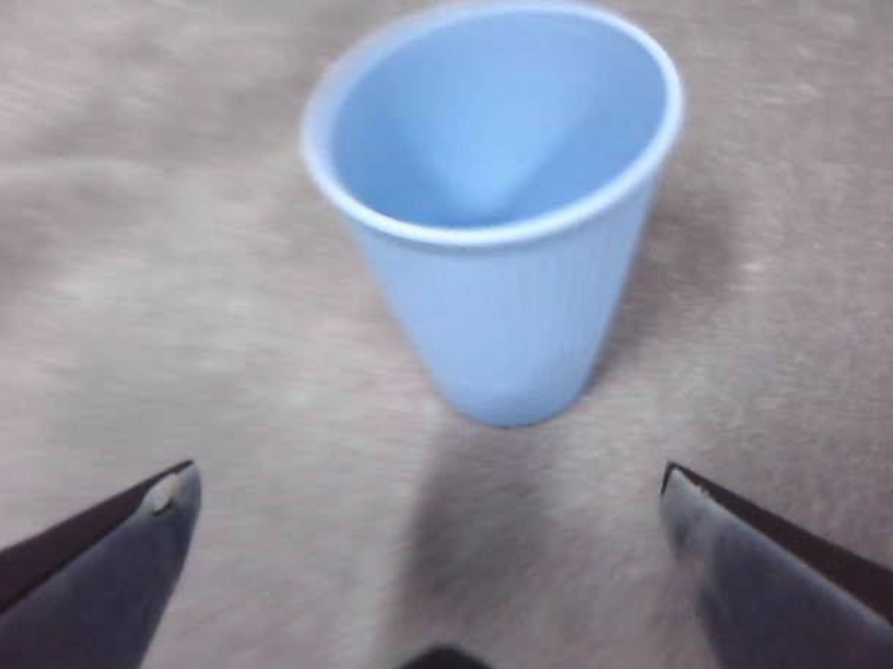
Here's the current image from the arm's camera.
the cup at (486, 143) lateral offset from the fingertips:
Right 1.6 cm.
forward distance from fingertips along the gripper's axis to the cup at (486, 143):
8.7 cm.
